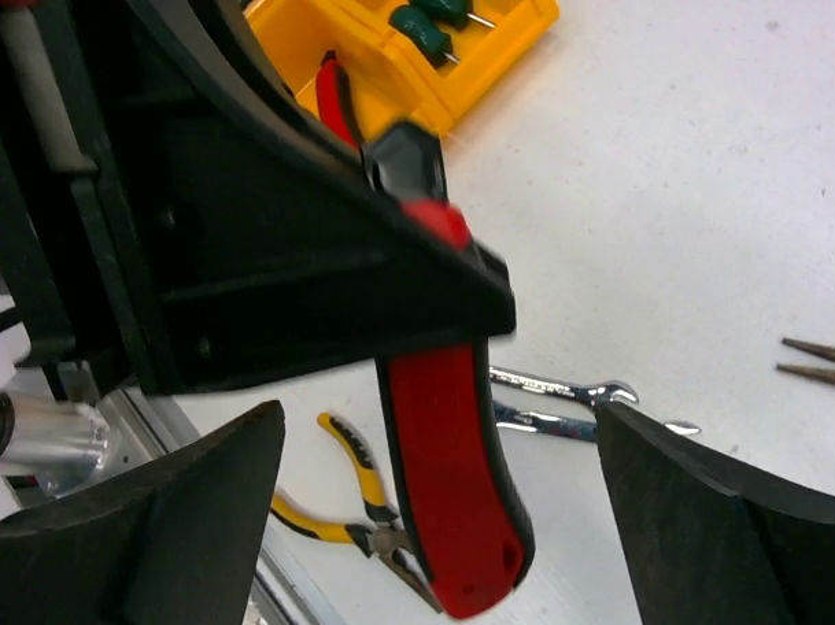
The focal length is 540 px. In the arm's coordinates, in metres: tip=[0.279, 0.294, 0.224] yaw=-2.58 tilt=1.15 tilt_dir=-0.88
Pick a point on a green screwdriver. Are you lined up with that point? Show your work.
Green screwdriver: at (421, 30)
Where the gripper would land, going straight down: (438, 417)
Error right in the picture ≈ -0.069 m
Error up in the picture ≈ 0.351 m
Picture right, in the arm's axes = (cos(yaw), sin(yaw)) = (cos(-2.58), sin(-2.58)) = (-0.846, -0.533)
Picture up, in the arm's axes = (-sin(yaw), cos(yaw)) = (0.533, -0.846)
Move = error right × picture right + error up × picture up = -0.069 × (-0.846, -0.533) + 0.351 × (0.533, -0.846) = (0.245, -0.260) m
Goal = tip + move = (0.279, 0.294) + (0.245, -0.260) = (0.524, 0.034) m
Distance to move = √(0.245² + (-0.260)²) = 0.357 m
Lined up (within 0.02 m)? 0.357 ≥ 0.02, so no
